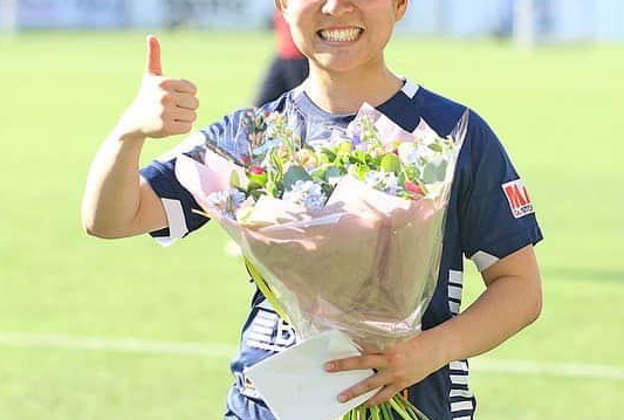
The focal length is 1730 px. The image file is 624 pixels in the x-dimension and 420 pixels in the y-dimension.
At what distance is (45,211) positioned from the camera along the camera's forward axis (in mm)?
11361

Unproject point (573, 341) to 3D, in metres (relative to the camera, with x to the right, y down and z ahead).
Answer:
(1.11, 0.56, 7.32)

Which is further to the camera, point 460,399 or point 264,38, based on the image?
point 264,38

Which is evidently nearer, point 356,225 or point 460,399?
point 356,225

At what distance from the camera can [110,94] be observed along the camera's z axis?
71.1 ft

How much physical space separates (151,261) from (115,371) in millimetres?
2844

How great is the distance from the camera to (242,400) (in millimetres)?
3223

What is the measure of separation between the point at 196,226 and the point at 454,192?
518mm

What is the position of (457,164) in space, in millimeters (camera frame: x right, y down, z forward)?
(261, -82, 3103)

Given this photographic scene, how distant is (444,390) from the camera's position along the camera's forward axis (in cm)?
315

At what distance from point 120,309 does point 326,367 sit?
16.9ft

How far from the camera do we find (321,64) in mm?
3144

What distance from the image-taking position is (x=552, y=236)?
1042 centimetres

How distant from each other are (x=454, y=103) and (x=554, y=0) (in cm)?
3631

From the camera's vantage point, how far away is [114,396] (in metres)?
6.22

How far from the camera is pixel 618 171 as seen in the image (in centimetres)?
1431

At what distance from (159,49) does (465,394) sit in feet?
2.79

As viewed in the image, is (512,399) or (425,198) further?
(512,399)

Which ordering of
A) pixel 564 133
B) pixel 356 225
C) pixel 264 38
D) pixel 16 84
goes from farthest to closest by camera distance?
pixel 264 38
pixel 16 84
pixel 564 133
pixel 356 225

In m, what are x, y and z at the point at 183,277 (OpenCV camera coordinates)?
(-0.66, 0.35, 8.91)

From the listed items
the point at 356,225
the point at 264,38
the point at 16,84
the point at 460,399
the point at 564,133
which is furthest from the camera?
the point at 264,38

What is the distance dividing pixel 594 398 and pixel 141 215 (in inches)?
136

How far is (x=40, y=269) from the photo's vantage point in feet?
29.6
